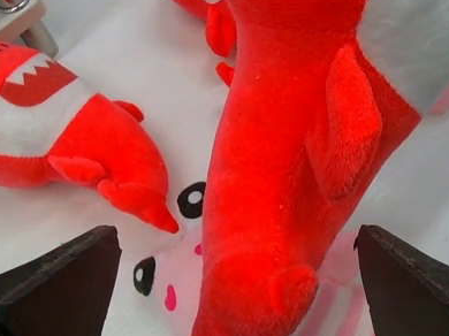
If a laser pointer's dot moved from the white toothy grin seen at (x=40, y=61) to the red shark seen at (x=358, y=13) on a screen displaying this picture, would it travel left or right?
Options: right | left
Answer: right
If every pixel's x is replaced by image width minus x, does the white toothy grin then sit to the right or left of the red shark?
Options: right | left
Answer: right
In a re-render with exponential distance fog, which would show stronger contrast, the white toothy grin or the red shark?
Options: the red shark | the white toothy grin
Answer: the red shark
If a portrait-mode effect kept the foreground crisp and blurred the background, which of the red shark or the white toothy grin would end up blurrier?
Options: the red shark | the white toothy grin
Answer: the white toothy grin
